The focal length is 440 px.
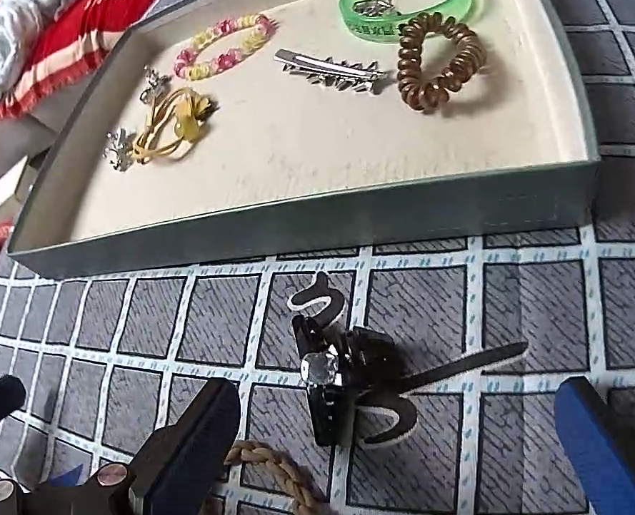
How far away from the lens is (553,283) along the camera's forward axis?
0.124 meters

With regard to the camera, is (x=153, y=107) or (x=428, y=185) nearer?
(x=428, y=185)

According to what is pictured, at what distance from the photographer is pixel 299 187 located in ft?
0.595

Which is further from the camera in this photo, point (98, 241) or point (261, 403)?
point (98, 241)

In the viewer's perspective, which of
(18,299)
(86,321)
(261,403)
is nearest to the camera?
(261,403)

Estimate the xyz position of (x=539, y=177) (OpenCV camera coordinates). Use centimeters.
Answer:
(6.1, -2.3, 10.9)

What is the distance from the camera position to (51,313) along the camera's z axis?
8.98 inches

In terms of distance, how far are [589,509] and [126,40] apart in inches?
15.78

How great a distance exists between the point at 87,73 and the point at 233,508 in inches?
48.63

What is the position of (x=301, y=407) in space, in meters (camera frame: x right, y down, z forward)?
(-0.006, 0.049, 0.140)

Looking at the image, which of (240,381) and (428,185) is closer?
(428,185)

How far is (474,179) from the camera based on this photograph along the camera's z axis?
114 mm

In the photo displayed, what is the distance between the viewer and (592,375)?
0.351ft

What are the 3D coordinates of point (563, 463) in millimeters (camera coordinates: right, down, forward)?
(67, 59, 100)

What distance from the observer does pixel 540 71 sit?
0.162 m

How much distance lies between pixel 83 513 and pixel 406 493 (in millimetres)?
90

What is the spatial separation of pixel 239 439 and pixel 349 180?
0.106 meters

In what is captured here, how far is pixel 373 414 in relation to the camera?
0.130m

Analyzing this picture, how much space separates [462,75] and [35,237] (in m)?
0.251

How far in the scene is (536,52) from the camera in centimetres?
16.8

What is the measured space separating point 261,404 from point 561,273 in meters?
0.110

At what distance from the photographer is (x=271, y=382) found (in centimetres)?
14.9

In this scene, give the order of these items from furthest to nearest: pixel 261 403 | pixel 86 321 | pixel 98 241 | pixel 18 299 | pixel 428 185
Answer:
pixel 18 299 → pixel 86 321 → pixel 98 241 → pixel 261 403 → pixel 428 185
